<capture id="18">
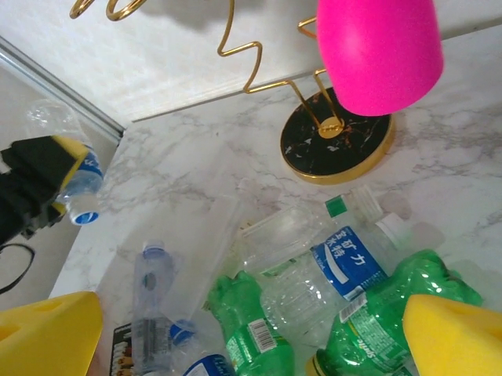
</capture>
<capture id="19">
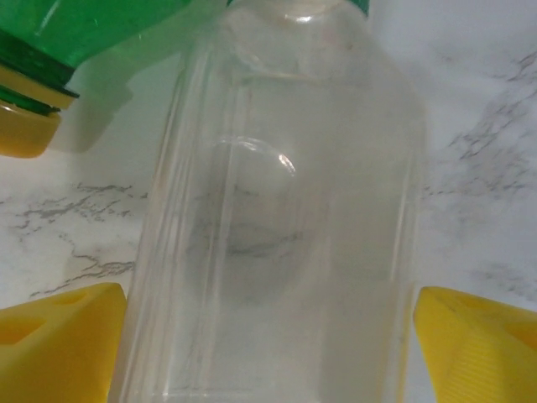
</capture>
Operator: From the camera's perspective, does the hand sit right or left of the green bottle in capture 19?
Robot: right
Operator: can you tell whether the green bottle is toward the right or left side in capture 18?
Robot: right
